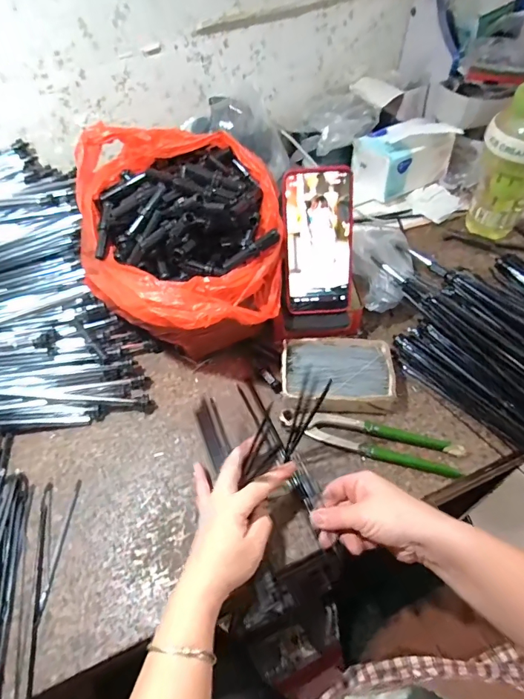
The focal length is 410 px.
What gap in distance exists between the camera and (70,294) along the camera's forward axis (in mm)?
572

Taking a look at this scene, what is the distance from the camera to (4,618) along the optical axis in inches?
15.29

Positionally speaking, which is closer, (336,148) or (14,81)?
(14,81)

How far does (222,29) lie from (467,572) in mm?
766

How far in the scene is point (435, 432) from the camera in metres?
0.48

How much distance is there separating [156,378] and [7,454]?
0.620ft

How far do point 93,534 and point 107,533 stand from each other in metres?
0.01

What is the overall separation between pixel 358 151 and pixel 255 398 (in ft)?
1.57

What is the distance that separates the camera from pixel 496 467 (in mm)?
463

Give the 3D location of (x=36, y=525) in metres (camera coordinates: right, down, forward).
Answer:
(-0.236, 0.185, 0.435)

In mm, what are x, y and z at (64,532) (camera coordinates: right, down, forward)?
(-205, 190, 431)

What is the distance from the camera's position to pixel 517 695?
247 millimetres

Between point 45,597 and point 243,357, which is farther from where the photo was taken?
point 243,357

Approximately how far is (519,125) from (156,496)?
0.66 m

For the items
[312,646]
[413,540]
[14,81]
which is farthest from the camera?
[312,646]

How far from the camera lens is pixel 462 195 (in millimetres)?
736

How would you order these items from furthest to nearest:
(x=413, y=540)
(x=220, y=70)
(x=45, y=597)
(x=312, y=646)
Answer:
(x=312, y=646) > (x=220, y=70) > (x=45, y=597) > (x=413, y=540)

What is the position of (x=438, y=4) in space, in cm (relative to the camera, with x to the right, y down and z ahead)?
(29.2, -57.3, 68.8)

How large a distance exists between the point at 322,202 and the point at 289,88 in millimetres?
417

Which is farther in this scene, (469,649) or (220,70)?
(220,70)

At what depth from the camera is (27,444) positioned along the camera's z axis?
493 millimetres

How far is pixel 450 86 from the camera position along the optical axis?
0.70 m

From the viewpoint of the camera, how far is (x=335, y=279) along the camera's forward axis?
50.1cm
